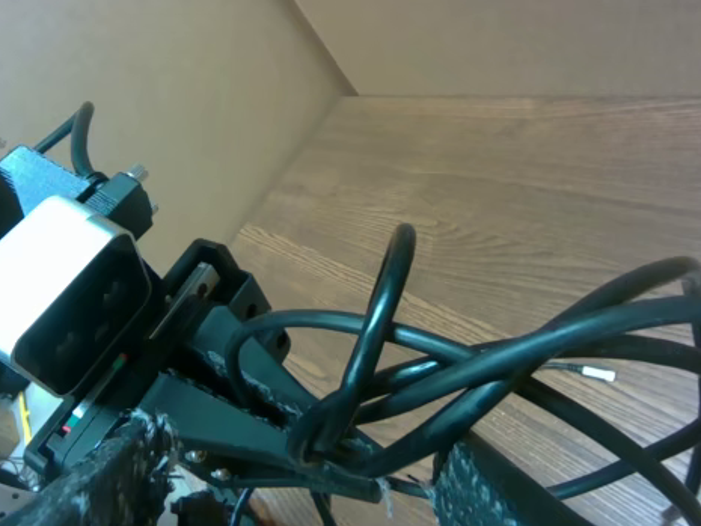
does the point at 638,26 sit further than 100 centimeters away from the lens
no
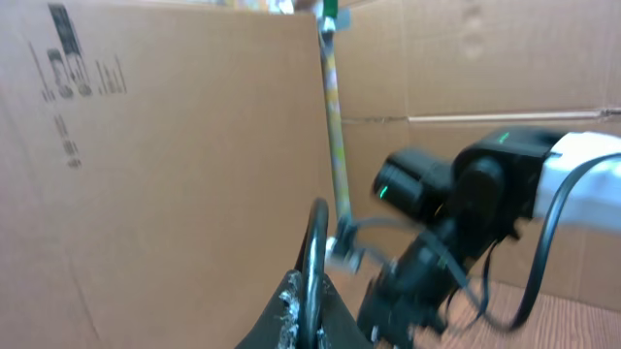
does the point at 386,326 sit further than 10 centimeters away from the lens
yes
